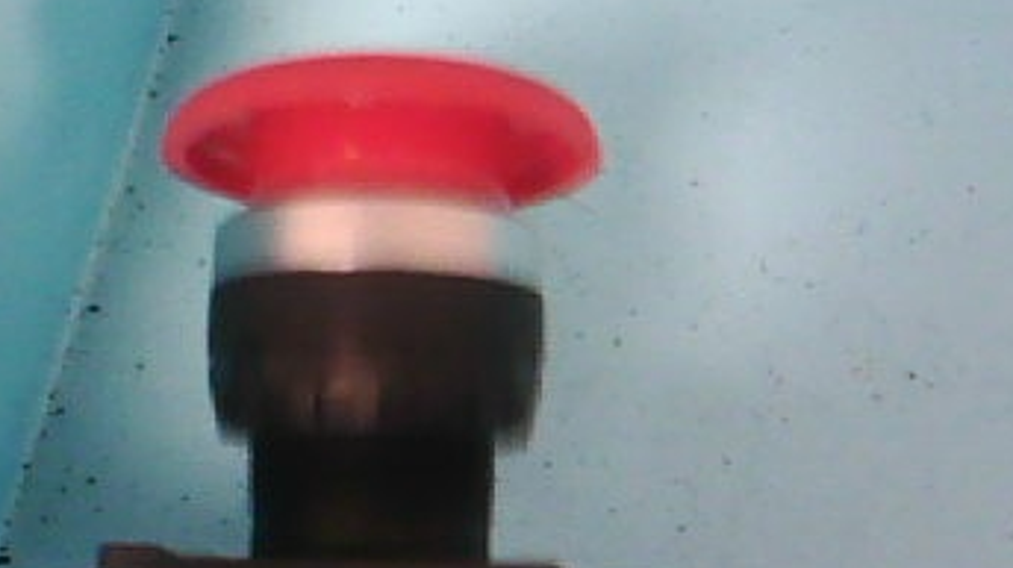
(1) What is the longest measurement of the red cap? Round it. Spell it out.
Solution: four centimetres
(2) Looking at the red cap, how wide is it? Round it. Spell it out.
Solution: one centimetre
(3) What is the depth value of the red cap? Round it. Spell it out.
Solution: twelve centimetres
